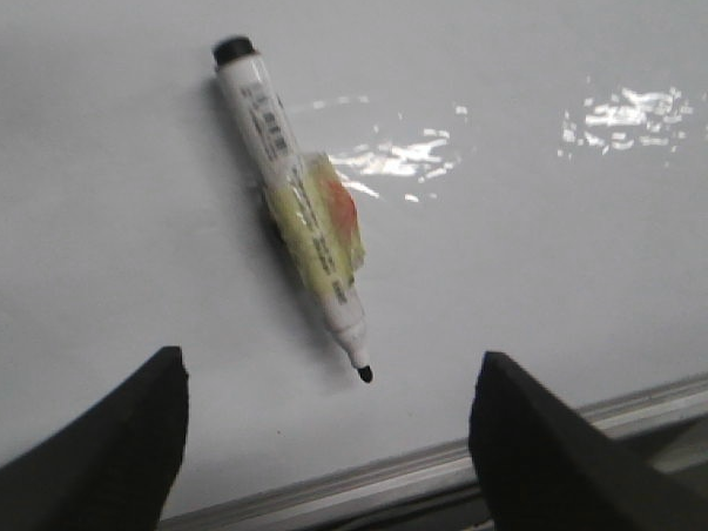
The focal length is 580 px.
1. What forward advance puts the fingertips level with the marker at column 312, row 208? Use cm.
8.8 cm along the approach axis.
